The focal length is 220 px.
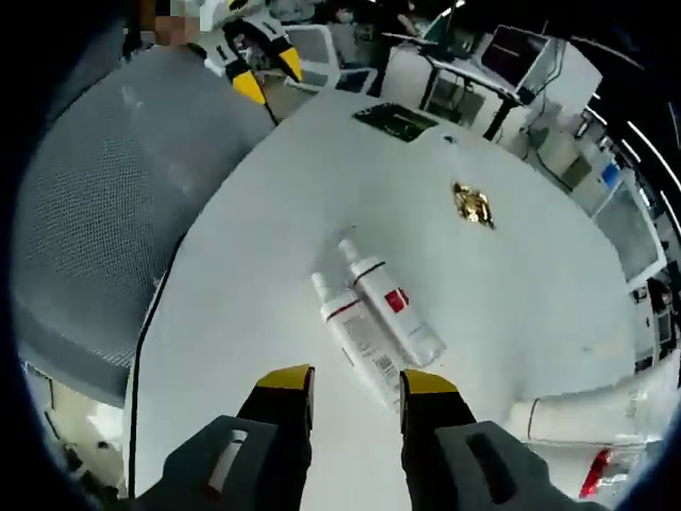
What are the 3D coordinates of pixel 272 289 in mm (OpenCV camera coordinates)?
(-69, 19, 179)

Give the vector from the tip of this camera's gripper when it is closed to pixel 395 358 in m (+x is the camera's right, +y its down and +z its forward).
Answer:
(0.016, 0.007, 0.016)

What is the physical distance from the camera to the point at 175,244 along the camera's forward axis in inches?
7.14

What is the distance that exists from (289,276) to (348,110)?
333mm

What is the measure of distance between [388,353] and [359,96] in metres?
0.484

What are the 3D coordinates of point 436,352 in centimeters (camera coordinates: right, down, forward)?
(6.0, 6.3, 14.9)

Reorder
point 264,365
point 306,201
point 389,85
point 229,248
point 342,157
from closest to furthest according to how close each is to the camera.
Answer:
point 264,365 < point 229,248 < point 306,201 < point 342,157 < point 389,85

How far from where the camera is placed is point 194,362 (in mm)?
139

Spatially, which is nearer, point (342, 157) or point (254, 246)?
point (254, 246)

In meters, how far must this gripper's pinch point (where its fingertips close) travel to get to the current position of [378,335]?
0.023

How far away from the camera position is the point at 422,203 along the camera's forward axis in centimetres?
25.2

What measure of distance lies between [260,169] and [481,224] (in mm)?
287

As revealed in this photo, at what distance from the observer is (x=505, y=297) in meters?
0.215

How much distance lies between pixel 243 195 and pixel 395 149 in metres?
0.219

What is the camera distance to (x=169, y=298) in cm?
15.6

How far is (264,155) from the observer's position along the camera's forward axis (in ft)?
0.822

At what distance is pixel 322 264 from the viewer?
197mm

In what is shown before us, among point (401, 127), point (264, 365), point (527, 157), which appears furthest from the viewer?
point (527, 157)

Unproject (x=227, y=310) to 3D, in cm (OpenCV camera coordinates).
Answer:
(-10.7, 3.6, 16.4)

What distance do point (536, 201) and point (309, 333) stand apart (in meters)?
0.471

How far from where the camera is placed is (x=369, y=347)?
143 mm

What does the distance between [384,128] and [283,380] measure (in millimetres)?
369

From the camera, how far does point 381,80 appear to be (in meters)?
1.284

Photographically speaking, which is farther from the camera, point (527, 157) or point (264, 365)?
point (527, 157)

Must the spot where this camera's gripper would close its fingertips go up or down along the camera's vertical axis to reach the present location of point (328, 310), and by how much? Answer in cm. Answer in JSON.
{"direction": "up", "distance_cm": 2.5}

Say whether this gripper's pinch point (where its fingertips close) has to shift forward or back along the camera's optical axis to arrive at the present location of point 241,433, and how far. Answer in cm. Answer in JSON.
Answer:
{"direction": "back", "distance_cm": 8.0}

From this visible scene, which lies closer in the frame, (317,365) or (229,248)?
(317,365)
